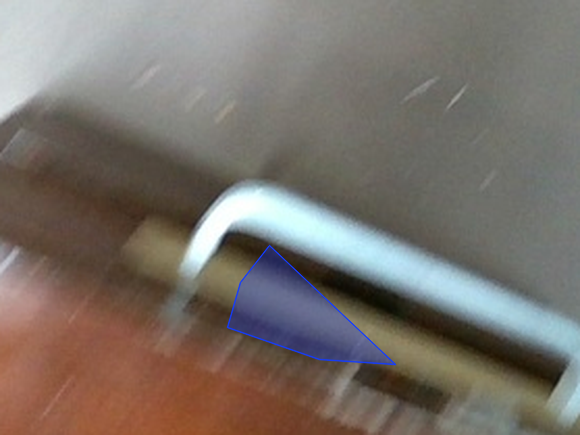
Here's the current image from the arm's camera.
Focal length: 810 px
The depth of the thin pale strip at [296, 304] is 11.4 in.
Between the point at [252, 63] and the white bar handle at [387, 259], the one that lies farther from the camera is the point at [252, 63].
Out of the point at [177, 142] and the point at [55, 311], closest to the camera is the point at [55, 311].
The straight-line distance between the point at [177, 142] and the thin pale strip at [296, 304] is 6.7 in.
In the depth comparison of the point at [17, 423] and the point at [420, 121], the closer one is the point at [17, 423].
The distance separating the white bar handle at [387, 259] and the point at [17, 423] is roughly 5.4 in.
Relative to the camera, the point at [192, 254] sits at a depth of 11.0 in.
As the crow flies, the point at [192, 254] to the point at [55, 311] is 2.4 in.
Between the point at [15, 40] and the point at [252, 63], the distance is 4.8 in.
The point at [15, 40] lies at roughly 16.0 in from the camera.
